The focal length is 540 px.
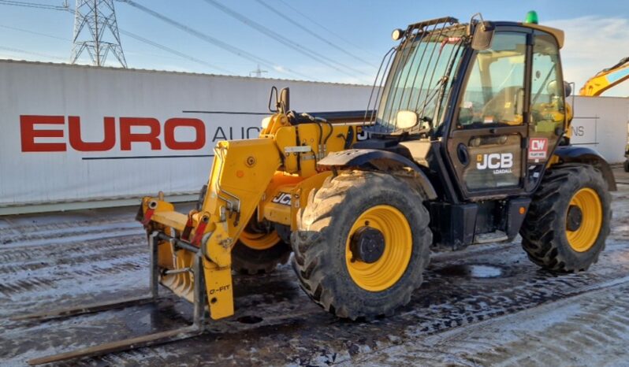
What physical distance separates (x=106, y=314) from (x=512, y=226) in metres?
3.86

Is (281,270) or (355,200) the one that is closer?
(355,200)

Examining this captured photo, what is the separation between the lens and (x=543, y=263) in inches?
227

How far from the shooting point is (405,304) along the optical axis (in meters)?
4.45

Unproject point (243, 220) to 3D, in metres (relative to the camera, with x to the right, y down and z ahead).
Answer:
(-0.62, 0.32, 4.72)

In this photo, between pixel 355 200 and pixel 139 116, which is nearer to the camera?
pixel 355 200

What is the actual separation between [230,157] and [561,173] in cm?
349

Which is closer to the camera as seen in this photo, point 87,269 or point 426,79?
point 426,79

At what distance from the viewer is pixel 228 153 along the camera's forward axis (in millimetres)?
4621

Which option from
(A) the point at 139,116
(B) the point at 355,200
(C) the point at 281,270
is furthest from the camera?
(A) the point at 139,116

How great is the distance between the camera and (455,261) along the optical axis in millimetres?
6414

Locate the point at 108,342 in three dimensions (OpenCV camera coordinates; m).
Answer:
(-1.50, 1.16, 3.91)

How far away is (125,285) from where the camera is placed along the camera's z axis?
548cm

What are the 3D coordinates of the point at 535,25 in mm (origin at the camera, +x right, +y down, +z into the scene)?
(2185, -1562, 5301)

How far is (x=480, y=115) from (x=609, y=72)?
54.2ft

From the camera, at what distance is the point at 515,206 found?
528cm

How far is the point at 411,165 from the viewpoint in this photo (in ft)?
15.0

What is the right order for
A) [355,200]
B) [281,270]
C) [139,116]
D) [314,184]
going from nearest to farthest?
[355,200], [314,184], [281,270], [139,116]

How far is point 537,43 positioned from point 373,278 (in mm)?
2936

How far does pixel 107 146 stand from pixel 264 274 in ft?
22.2

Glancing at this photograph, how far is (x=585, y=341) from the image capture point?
4.00 metres

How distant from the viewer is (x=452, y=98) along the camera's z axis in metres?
4.83

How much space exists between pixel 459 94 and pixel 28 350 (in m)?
4.01
